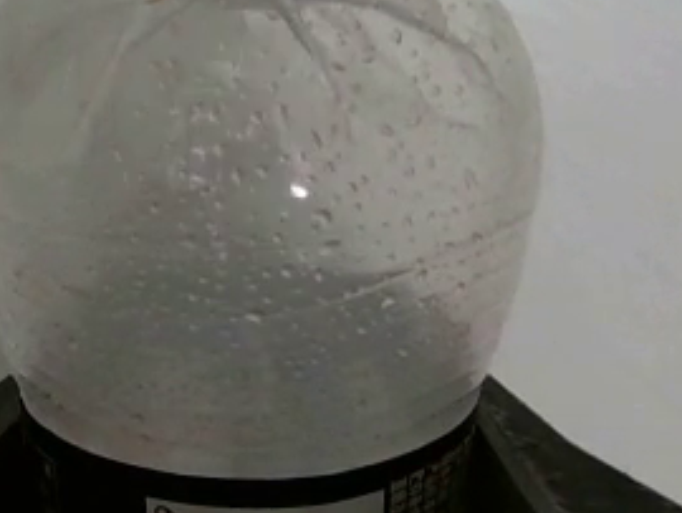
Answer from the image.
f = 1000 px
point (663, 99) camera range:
8.2 inches.
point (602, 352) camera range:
8.8 inches.
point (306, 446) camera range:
3.9 inches.
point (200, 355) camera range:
3.9 inches.
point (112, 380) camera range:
3.9 inches.
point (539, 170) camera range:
8.1 inches.
